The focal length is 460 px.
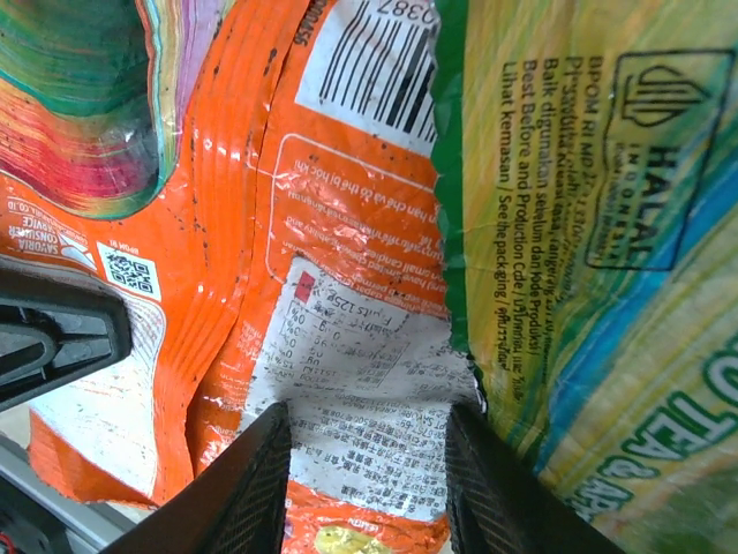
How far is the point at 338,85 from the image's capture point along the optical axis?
0.202ft

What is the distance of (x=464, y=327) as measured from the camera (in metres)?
0.068

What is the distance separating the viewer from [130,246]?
0.091m

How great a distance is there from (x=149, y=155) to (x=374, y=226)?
0.043 m

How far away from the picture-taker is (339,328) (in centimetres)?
7.8

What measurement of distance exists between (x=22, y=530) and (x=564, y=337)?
14.40 inches

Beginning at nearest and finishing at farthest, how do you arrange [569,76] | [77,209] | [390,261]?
[569,76] → [390,261] → [77,209]

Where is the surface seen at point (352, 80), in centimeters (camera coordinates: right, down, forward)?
(-0.2, -2.6, 6.1)

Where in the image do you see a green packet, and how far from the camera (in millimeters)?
(600, 289), 55 millimeters

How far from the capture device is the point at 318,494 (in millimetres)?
102

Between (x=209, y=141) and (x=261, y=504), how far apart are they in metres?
0.062

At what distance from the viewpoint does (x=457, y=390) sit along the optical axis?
8.5cm

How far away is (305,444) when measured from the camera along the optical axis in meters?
0.098

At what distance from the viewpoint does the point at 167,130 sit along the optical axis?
3.00 inches

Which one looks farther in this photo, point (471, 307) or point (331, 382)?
point (331, 382)

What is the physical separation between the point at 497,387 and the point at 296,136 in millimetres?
48

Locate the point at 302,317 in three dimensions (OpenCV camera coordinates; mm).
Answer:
(-11, 8, 79)
